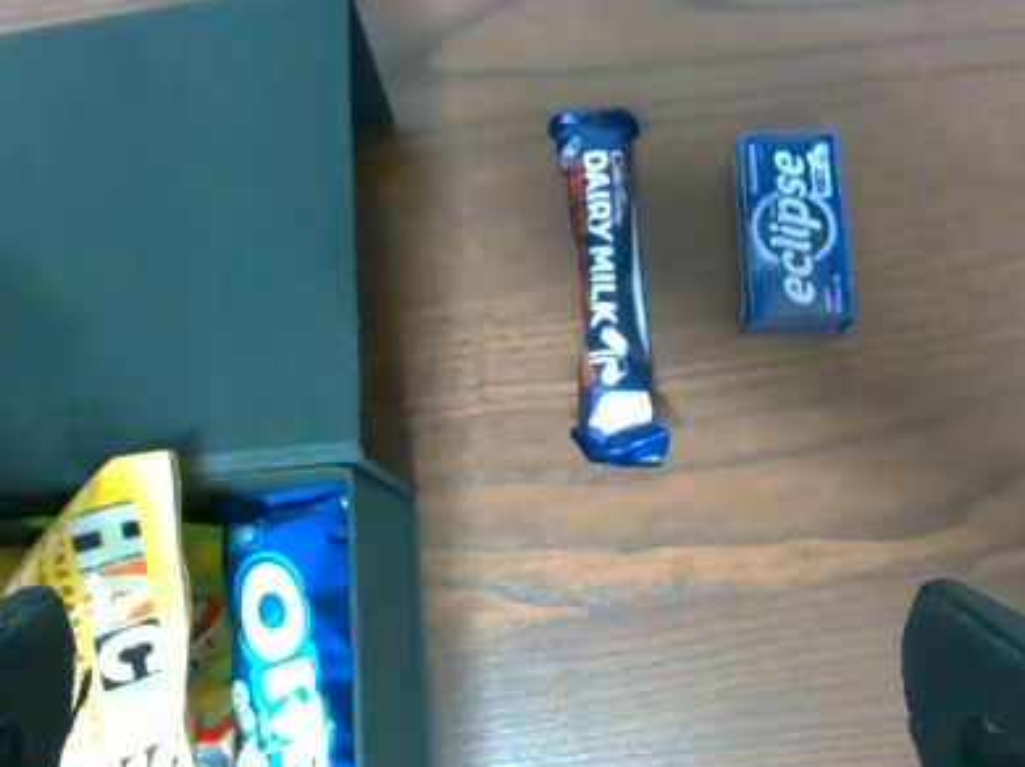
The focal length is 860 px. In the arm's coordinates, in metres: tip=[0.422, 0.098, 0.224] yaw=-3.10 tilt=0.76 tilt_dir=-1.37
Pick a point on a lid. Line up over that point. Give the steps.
Lid: pixel (90, 300)
Going straight down, the gripper lands at: (575, 632)
Error right in the image ≈ -0.156 m
Error up in the image ≈ 0.106 m
Image right, in the arm's axes = (cos(yaw), sin(yaw)) = (cos(-3.10), sin(-3.10)) = (-0.999, -0.042)
Image up, in the arm's axes = (-sin(yaw), cos(yaw)) = (0.042, -0.999)
Move = error right × image right + error up × image up = -0.156 × (-0.999, -0.042) + 0.106 × (0.042, -0.999) = (0.160, -0.099) m
Goal = tip + move = (0.422, 0.098) + (0.160, -0.099) = (0.582, -0.001) m
Length of the move = √(0.160² + (-0.099)²) = 0.188 m
Lined up before the move (within 0.02 m)? 0.188 ≥ 0.02, so no
